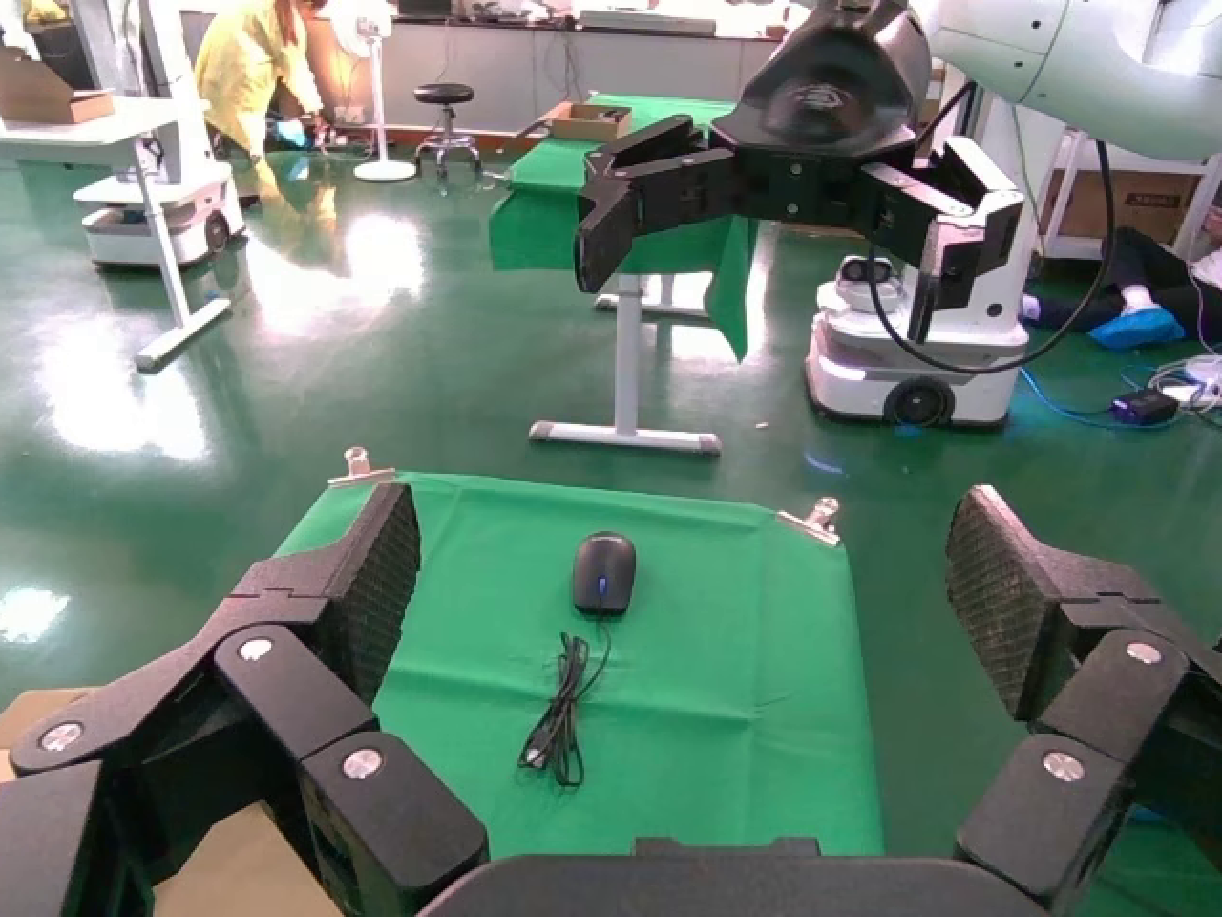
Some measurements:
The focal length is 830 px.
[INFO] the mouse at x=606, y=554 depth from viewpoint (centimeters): 80.4
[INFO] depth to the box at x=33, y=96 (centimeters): 239.0
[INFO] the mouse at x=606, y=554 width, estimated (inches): 2.3
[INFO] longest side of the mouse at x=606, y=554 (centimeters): 8.4
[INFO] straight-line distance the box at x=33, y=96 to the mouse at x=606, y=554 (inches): 102.8
